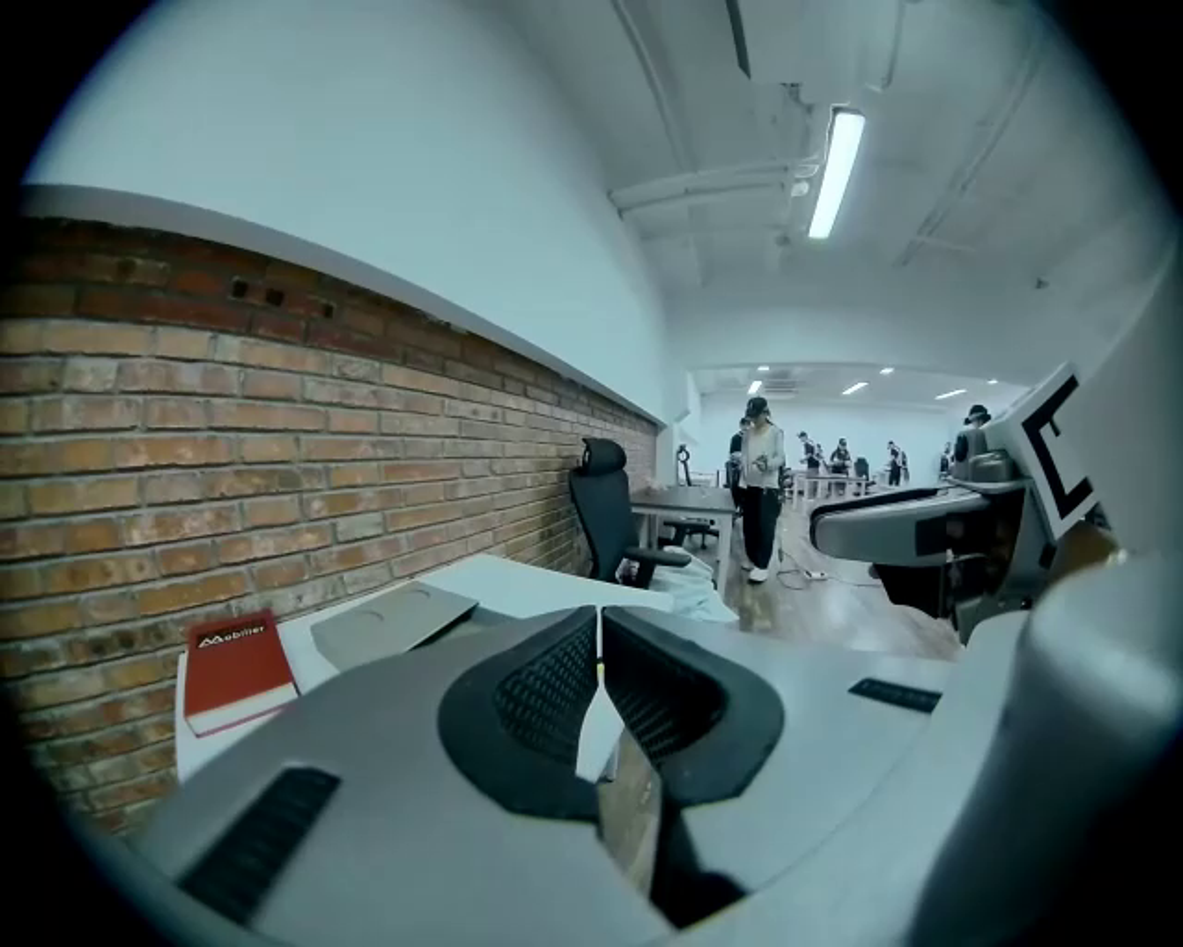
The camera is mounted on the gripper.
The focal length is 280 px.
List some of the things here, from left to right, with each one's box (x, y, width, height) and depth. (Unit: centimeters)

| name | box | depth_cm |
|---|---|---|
| gray laptop | [312, 583, 167, 88] | 35.4 |
| black office chair | [569, 438, 120, 150] | 124.7 |
| gray table | [630, 486, 106, 108] | 163.5 |
| white plastic bag | [649, 553, 90, 68] | 103.4 |

